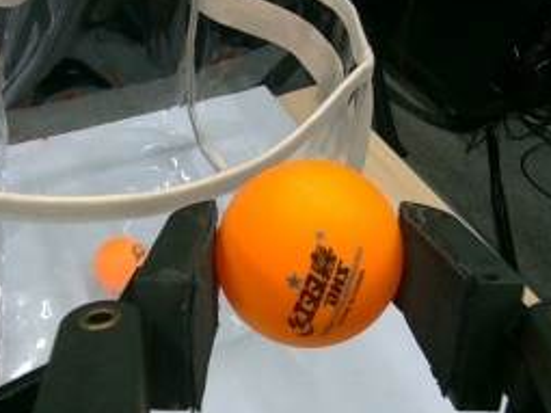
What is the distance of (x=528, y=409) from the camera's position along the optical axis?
0.066 meters

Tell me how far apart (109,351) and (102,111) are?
41.3cm

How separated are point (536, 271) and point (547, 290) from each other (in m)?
0.059

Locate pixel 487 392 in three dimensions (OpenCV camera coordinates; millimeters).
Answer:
(33, 29, 74)

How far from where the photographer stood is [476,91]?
5.006ft

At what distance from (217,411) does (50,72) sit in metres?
0.273

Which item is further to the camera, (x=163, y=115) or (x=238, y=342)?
(x=163, y=115)

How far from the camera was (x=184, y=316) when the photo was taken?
69mm

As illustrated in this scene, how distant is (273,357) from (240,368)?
25 millimetres

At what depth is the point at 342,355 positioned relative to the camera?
348 millimetres

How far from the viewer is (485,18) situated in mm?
1373

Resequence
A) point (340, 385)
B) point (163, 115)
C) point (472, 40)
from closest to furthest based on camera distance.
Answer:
1. point (340, 385)
2. point (163, 115)
3. point (472, 40)

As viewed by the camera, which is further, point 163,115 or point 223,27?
point 163,115

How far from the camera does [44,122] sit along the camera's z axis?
406 mm

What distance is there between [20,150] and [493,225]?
126.9 centimetres

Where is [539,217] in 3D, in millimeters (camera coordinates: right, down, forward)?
(781, 32, 1395)

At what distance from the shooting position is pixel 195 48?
37.4 cm

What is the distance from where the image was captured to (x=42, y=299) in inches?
13.40

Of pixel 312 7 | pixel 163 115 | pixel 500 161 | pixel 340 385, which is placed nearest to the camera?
pixel 312 7

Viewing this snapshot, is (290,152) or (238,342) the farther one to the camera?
(238,342)

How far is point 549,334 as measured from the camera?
62mm

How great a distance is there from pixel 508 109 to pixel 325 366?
156.6 centimetres

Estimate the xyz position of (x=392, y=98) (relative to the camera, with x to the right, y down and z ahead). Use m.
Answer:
(0.408, -0.378, 1.652)
